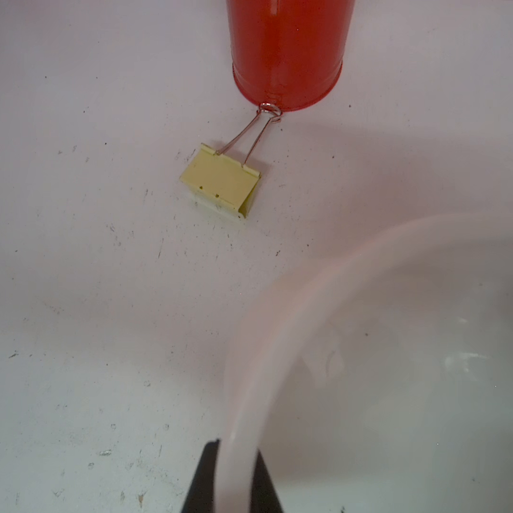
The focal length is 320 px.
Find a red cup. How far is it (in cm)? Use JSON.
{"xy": [288, 34], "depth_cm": 21.0}
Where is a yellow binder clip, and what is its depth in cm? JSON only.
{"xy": [221, 179], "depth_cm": 22.5}
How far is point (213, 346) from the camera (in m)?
0.218
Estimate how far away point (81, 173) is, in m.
0.270
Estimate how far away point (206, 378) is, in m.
0.213
